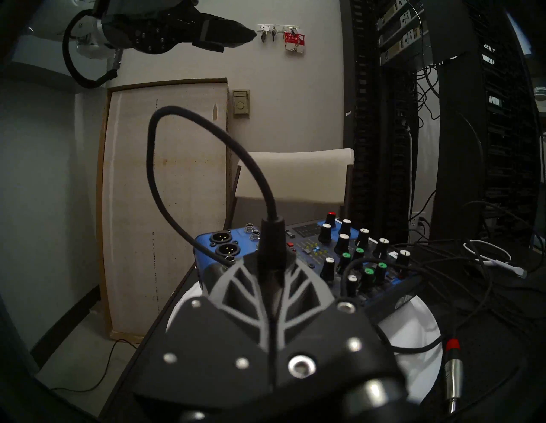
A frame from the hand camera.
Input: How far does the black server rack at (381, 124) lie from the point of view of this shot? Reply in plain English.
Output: Close to 928mm.
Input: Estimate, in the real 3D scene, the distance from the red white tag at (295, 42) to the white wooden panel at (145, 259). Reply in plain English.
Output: That's roughly 1286mm.
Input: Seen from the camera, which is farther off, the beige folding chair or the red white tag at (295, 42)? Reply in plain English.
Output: The red white tag sits farther back.
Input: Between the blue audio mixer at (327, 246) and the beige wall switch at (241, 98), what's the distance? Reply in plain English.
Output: Just about 992mm.
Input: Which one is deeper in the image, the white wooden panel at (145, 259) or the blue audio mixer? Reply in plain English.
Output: That would be the white wooden panel.
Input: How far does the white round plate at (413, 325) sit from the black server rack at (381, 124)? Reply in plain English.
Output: Looks like 1004mm.
